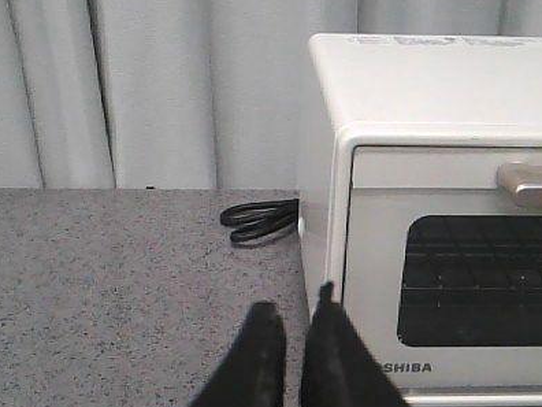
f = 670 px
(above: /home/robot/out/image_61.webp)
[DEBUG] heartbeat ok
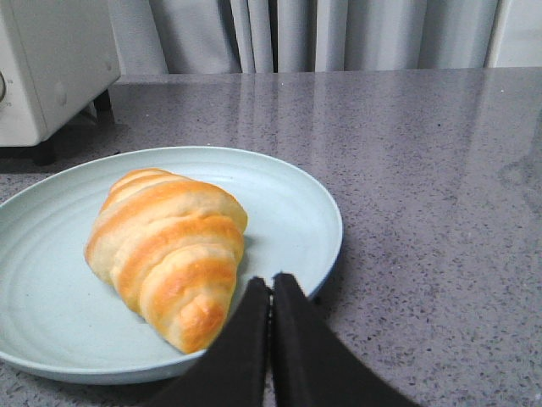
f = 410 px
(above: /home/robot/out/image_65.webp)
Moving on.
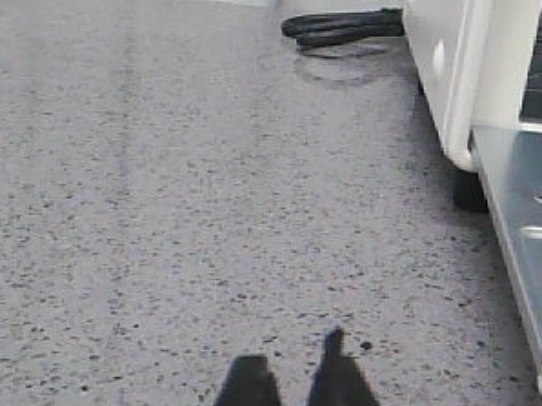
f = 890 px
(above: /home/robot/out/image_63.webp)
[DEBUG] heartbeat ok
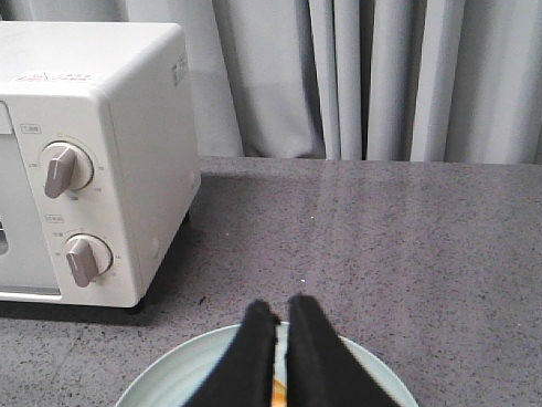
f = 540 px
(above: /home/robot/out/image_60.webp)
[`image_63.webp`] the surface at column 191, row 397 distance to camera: 25 cm.
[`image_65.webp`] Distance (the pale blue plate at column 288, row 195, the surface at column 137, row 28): 45 cm.
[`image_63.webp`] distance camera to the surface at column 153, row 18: 59 cm.
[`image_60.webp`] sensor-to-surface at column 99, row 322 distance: 46 cm.
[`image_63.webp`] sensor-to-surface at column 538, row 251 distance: 26 cm.
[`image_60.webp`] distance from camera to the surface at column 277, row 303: 47 cm.
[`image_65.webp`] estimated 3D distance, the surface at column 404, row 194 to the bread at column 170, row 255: 18 cm.
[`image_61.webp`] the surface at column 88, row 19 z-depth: 63 cm.
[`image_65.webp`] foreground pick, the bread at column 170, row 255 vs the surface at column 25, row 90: The bread at column 170, row 255.
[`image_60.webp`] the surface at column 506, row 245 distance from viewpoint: 53 cm.
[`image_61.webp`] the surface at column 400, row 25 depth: 66 cm.
